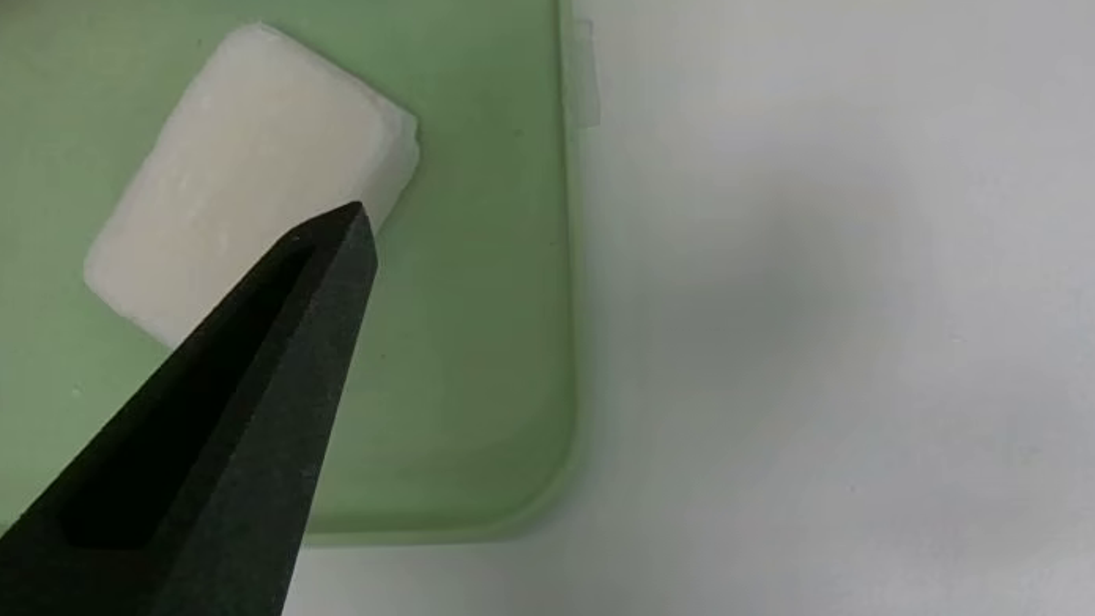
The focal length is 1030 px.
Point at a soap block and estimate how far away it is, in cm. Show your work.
Location: (282, 142)
Endpoints: (164, 343), (341, 69)
Apparent span = √((341 − 164)² + (343 − 69)²) = 326 px
True span ≈ 8.4 cm
Depth = focal length × true span ÷ apparent span = 1030 × 8.4 ÷ 326 = 26.5 cm
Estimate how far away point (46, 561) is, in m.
0.07
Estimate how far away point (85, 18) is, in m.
0.31
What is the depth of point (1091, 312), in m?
0.26
